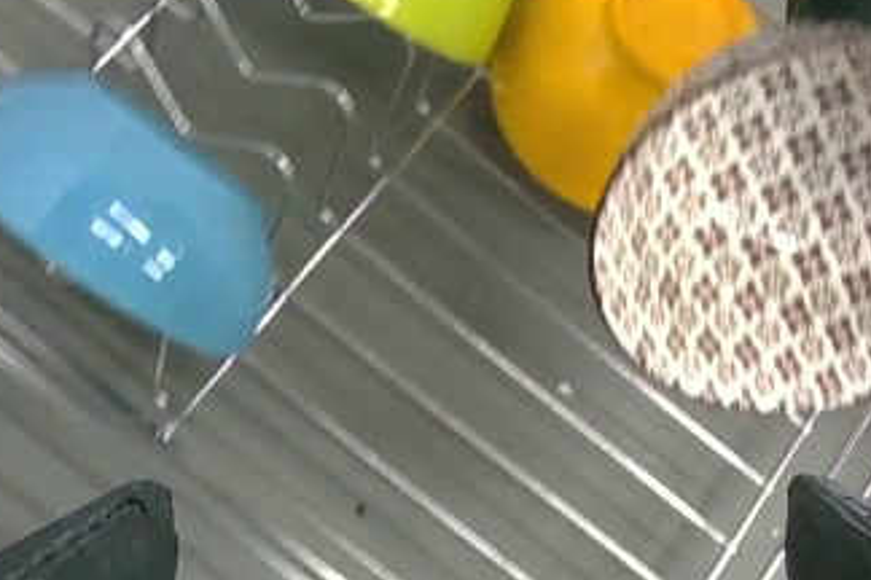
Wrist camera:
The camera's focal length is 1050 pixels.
Prompt: Image-space vertical direction needed to move the orange bowl seen at (630, 12) onto the blue bowl seen at (92, 181): up or down?
Response: Down

Prompt: Looking through the camera, how would the rack seen at (434, 447) have to move, left/right, up/down and forward/back, to end up at the orange bowl seen at (630, 12)? No need to be exact.
Response: Right 7 cm / up 16 cm / back 4 cm

Prompt: relative to the orange bowl seen at (630, 12), is the blue bowl seen at (92, 181) left or right in the picture?
Response: Left

Prompt: Is it true that advancing the gripper 11 cm would make its fingertips overshoot the blue bowl seen at (92, 181)? Reply YES or NO.
Response: NO

